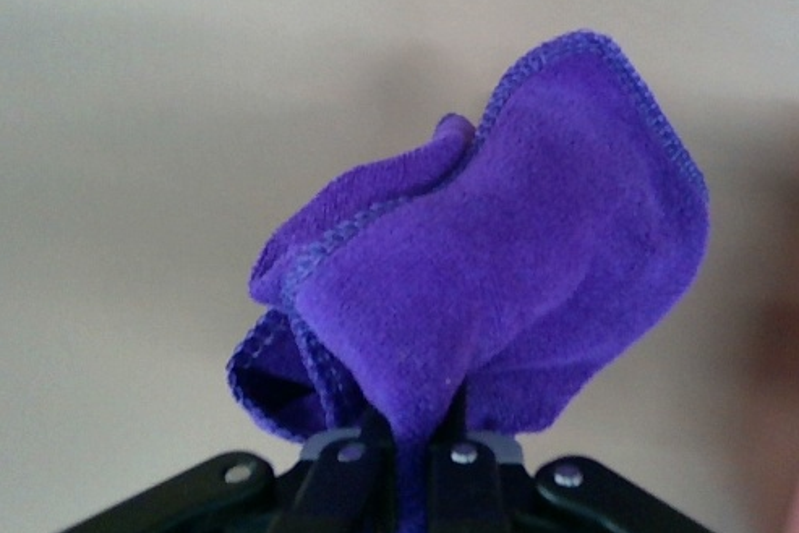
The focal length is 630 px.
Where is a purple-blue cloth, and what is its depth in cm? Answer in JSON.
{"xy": [501, 256], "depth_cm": 15.3}
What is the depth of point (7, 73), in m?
0.302
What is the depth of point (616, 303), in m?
0.171
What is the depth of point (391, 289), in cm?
14.5
